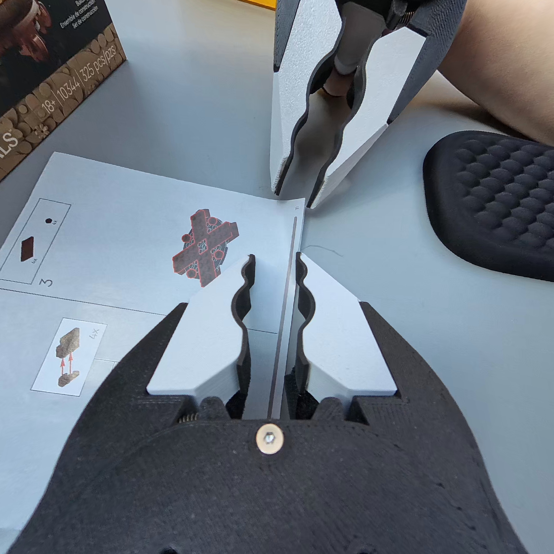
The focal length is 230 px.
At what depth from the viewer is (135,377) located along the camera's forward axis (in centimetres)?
6.7

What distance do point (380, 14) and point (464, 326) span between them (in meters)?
0.20

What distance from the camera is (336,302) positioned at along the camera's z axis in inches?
3.69

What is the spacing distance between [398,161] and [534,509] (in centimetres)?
24.8

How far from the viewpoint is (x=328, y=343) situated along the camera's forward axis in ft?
0.25

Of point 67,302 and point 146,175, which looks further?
point 146,175

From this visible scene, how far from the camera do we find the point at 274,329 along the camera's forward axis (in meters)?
0.14

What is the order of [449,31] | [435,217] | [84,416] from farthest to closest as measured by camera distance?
[435,217]
[449,31]
[84,416]

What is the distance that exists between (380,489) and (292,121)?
0.16 metres

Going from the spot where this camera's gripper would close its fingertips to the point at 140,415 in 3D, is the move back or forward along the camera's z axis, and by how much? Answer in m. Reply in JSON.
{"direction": "back", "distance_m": 0.095}

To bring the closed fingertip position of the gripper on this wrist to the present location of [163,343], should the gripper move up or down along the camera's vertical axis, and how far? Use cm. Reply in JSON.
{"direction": "down", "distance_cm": 3.6}

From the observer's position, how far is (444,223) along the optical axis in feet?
0.58

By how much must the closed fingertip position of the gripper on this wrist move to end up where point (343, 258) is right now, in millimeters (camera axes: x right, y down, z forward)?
(48, 1, 14)

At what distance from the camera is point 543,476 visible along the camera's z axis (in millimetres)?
140

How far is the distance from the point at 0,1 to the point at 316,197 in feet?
0.63

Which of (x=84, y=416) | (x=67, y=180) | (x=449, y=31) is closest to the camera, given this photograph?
(x=84, y=416)

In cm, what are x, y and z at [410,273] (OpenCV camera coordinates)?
(9.8, -0.2, 17.1)

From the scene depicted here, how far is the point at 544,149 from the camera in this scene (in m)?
0.20

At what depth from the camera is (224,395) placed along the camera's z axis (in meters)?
0.07

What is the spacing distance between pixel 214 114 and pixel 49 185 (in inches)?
5.06

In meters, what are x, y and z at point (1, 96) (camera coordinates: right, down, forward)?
(-0.158, -0.103, 0.133)

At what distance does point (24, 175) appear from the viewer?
0.15m

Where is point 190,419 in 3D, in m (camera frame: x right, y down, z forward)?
(-0.024, 0.039, 0.063)

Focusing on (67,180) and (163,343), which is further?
(67,180)

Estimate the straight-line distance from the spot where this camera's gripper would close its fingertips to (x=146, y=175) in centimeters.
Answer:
11.0

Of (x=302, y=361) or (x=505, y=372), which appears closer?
(x=302, y=361)

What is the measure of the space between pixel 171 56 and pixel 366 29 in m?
0.16
